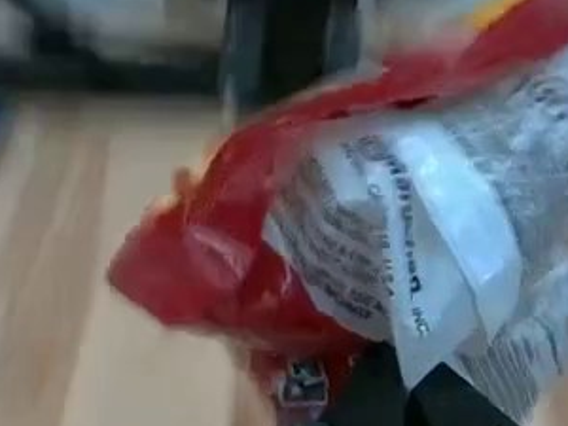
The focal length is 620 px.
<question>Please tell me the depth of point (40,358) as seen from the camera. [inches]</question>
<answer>about 14.1 in</answer>
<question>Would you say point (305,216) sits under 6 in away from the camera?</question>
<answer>yes</answer>
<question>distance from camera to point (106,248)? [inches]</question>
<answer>about 16.6 in</answer>
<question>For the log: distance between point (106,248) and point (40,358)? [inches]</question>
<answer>about 3.5 in</answer>
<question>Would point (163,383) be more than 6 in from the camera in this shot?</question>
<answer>yes</answer>
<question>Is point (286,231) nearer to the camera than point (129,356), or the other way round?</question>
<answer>point (286,231)</answer>
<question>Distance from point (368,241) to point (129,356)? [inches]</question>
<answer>about 11.5 in</answer>
